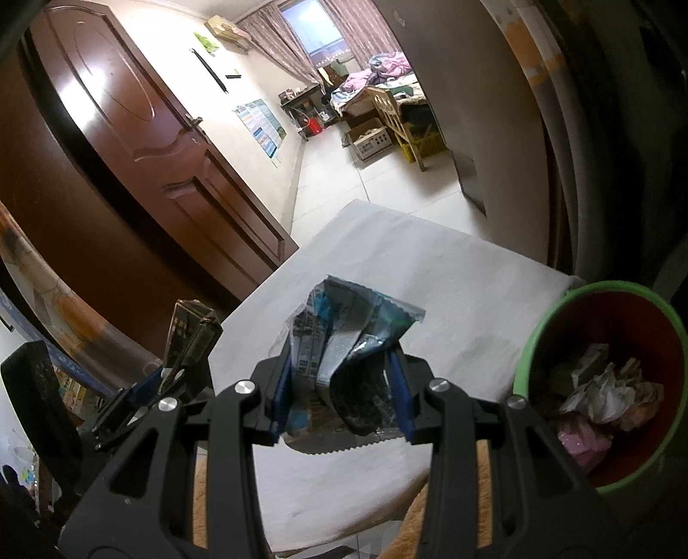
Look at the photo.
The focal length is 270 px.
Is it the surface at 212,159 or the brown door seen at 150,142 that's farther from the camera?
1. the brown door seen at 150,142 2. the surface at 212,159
2. the surface at 212,159
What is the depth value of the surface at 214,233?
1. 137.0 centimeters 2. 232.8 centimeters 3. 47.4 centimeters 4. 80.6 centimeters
4. 80.6 centimeters
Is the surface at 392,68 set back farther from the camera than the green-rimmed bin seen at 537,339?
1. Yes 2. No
1. Yes
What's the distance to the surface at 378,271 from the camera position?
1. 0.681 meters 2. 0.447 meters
2. 0.447 meters
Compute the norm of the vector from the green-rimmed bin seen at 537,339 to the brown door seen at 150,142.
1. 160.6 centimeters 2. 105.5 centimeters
2. 105.5 centimeters
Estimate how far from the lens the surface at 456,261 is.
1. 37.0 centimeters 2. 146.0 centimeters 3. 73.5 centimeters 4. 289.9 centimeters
1. 37.0 centimeters
